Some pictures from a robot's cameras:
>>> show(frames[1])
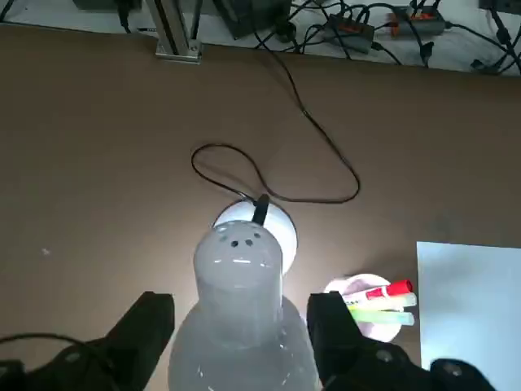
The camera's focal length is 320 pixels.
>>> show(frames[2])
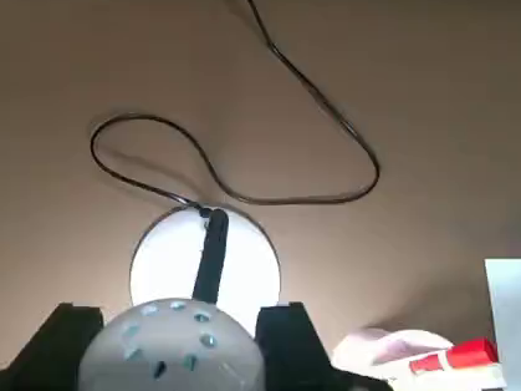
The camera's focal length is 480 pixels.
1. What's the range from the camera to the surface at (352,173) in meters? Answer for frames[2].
~0.495 metres
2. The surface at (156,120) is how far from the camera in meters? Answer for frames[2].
~0.484 metres
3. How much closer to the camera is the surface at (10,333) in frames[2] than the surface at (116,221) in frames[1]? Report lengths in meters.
0.085 metres
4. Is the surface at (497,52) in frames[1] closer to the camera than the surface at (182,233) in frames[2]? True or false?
false
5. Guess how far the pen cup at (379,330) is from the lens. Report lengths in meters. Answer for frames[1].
~0.419 metres
